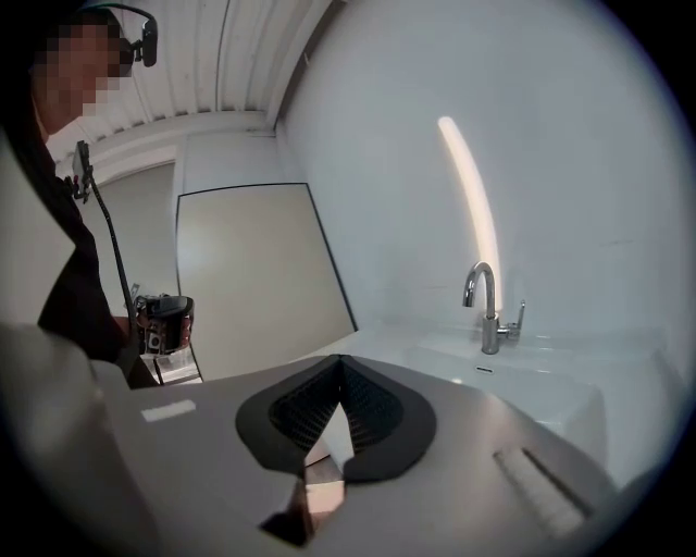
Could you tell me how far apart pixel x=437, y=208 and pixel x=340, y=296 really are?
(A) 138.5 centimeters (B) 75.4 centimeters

B

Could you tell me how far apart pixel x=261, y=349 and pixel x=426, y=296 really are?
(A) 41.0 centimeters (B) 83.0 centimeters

B

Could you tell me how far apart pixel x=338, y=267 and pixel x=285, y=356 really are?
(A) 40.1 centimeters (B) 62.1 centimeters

B

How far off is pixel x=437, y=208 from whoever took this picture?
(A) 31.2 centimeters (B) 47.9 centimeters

B

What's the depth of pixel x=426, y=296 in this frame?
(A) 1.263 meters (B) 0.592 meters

B

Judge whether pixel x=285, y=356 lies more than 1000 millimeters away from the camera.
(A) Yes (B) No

B

